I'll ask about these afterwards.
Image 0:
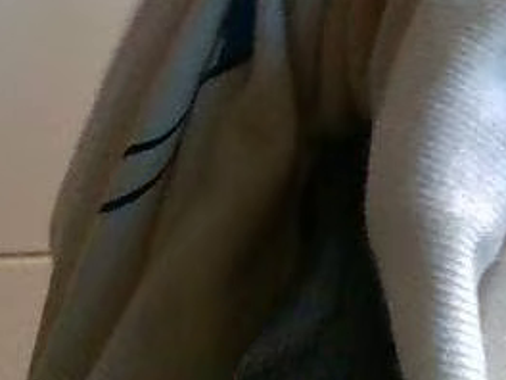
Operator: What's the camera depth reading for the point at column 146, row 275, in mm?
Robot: About 93 mm from the camera.
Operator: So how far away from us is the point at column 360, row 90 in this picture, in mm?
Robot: 81 mm, roughly.
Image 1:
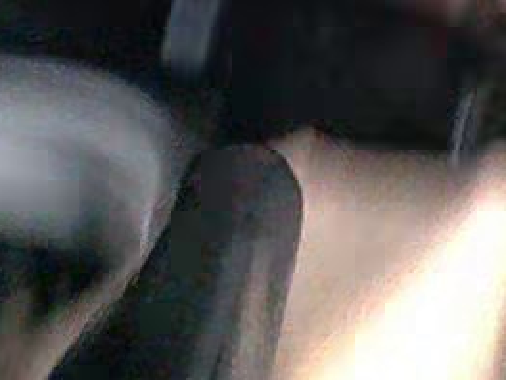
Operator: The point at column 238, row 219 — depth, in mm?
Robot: Close to 79 mm.
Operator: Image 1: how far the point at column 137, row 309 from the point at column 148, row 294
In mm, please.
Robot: They're about 2 mm apart.
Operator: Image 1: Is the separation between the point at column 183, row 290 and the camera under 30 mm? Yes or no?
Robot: No
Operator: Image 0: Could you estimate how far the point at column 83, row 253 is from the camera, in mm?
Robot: Close to 101 mm.
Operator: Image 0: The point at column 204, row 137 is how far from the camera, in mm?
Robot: About 92 mm.
